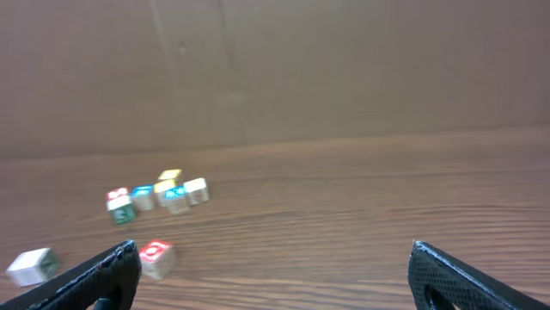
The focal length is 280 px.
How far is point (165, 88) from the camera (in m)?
0.62
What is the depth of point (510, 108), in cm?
53.8
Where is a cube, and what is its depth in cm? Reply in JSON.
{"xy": [195, 186], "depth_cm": 45.1}
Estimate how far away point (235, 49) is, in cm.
56.0
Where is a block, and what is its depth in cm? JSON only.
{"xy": [157, 254], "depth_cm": 32.1}
